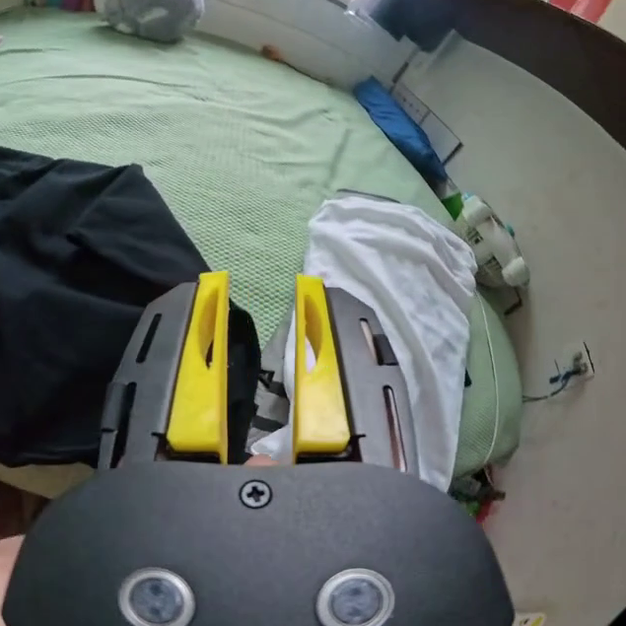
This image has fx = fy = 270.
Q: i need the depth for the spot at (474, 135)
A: Roughly 0.794 m.
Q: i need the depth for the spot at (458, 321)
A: Roughly 0.341 m.
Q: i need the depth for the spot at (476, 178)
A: Roughly 0.807 m.
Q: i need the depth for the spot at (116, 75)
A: Roughly 0.346 m.
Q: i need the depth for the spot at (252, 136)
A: Roughly 0.438 m.
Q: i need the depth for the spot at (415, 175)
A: Roughly 0.803 m.
